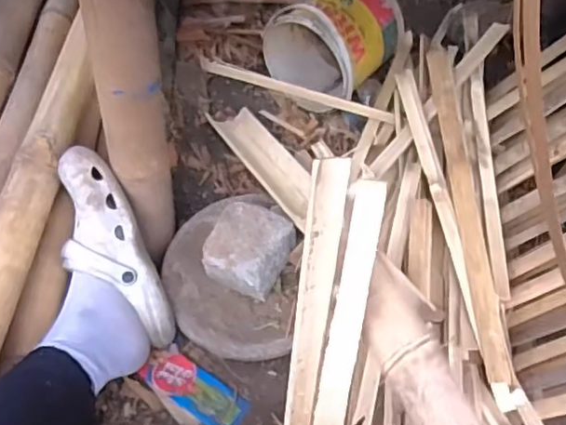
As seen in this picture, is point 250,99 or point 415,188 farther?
point 250,99

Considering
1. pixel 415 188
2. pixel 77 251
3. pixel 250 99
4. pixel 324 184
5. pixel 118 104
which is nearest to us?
pixel 324 184

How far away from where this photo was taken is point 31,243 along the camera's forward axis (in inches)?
29.38

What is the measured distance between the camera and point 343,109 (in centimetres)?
103.0

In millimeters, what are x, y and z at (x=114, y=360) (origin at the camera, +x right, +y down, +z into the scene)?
(-198, 174, 756)

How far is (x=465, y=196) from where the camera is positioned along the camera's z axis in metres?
0.85

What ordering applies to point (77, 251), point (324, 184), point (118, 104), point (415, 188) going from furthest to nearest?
point (415, 188)
point (77, 251)
point (118, 104)
point (324, 184)

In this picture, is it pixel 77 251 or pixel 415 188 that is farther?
pixel 415 188

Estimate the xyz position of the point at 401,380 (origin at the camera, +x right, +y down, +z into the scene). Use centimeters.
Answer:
(9.5, 13.5, 50.4)

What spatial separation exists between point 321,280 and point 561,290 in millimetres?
406

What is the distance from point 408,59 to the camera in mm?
1122

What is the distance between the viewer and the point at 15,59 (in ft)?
3.09

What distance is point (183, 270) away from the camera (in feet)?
2.87

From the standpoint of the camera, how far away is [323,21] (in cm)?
94.6

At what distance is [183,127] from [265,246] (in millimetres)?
351

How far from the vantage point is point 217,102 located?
43.97 inches

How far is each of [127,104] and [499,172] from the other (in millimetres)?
539

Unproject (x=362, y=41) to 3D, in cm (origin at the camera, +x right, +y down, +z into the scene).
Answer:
(13.0, -28.0, 100.9)

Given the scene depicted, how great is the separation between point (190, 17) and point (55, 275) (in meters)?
0.62

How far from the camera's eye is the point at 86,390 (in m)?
0.69

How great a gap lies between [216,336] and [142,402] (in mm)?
125

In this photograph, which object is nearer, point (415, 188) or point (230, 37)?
point (415, 188)

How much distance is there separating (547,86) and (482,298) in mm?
321
